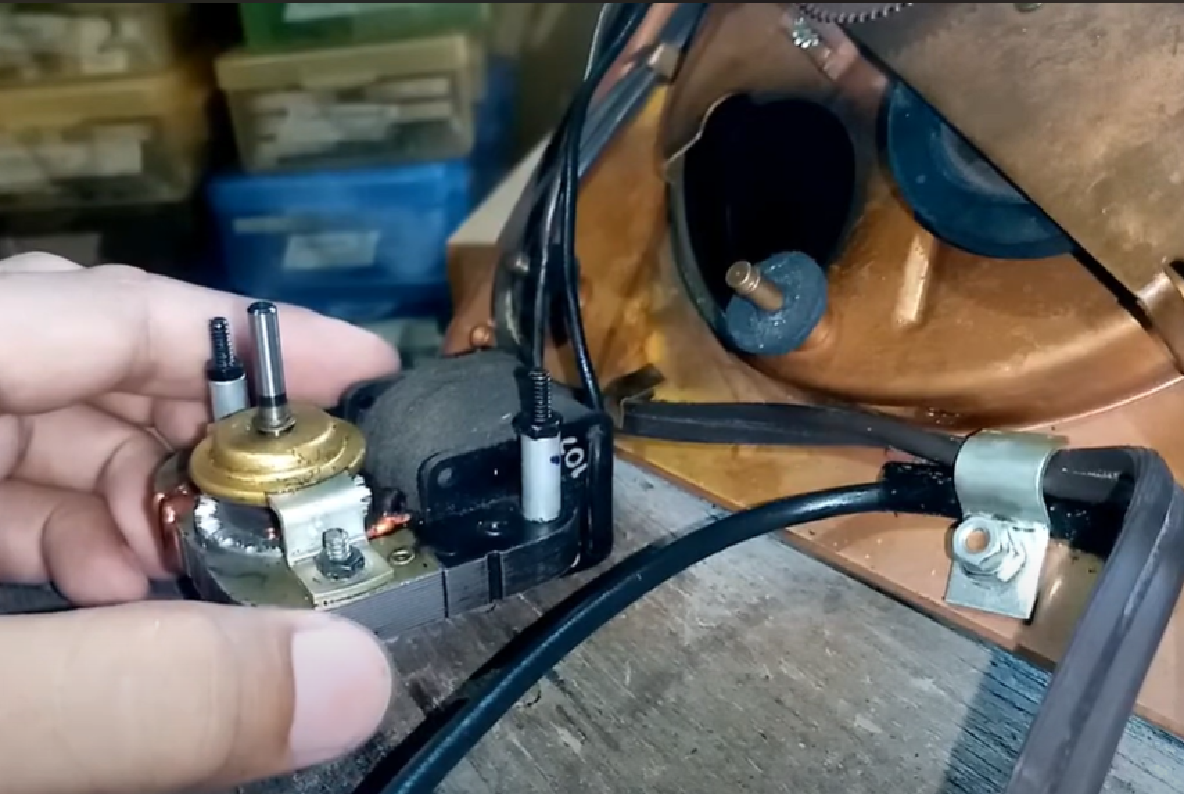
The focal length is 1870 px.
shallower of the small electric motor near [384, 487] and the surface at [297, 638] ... The surface at [297, 638]
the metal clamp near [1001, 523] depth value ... 308 mm
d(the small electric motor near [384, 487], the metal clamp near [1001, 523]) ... 103 mm
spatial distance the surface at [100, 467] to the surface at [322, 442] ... 78 mm
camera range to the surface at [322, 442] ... 311 mm
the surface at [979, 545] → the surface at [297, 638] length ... 114 mm
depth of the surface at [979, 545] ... 310 mm
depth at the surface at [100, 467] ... 369 mm
